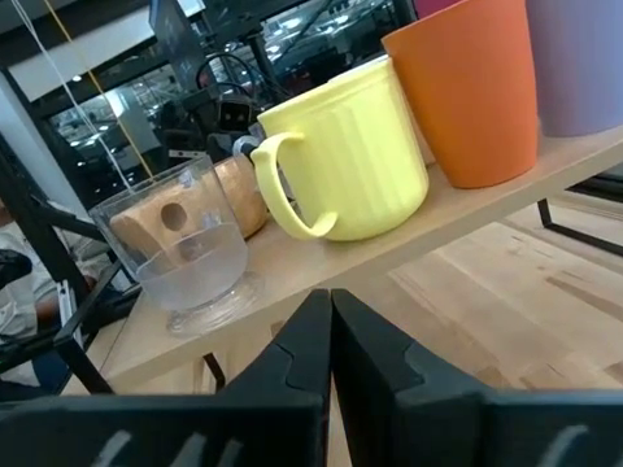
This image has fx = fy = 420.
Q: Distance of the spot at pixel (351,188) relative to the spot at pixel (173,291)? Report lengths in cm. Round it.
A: 12 centimetres.
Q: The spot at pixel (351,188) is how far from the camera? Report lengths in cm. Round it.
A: 23 centimetres.
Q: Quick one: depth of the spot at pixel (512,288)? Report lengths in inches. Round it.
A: 16 inches.
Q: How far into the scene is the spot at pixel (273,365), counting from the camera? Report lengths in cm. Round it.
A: 7 centimetres.
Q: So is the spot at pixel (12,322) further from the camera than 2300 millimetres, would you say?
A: No.
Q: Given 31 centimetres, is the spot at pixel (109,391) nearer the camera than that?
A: Yes.
